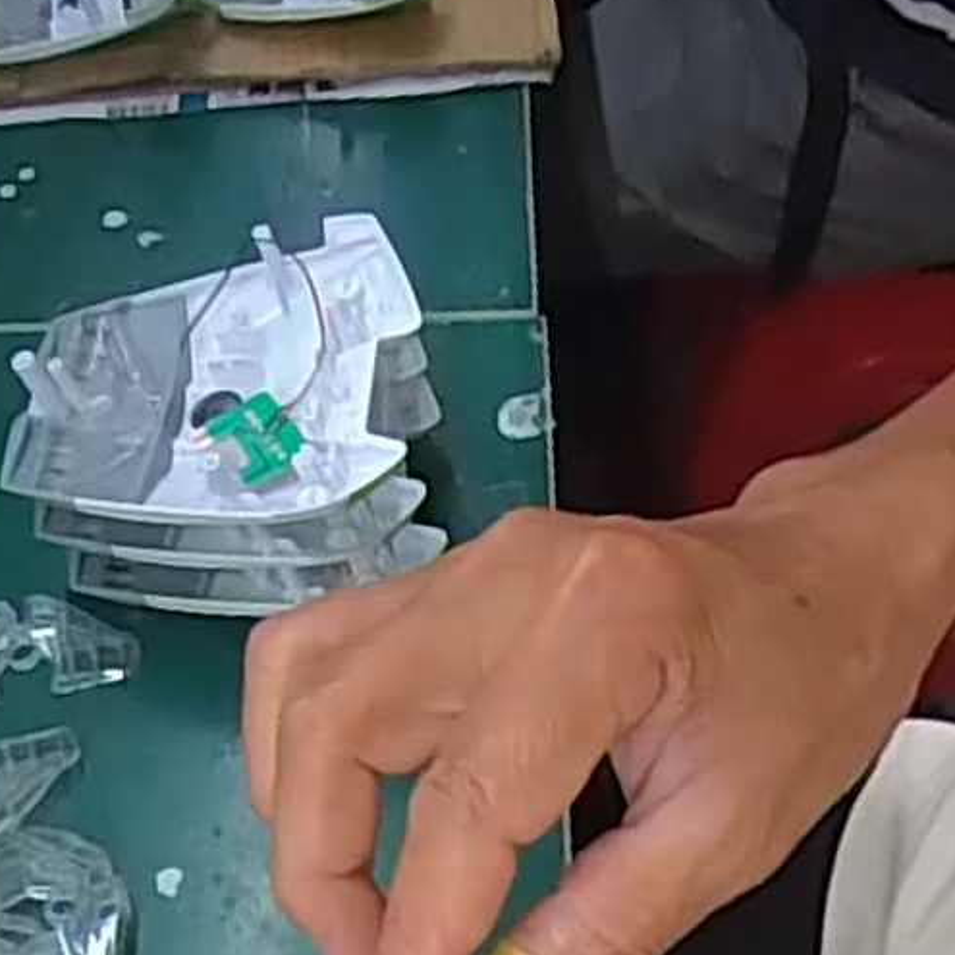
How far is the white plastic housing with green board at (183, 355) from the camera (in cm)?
38.7
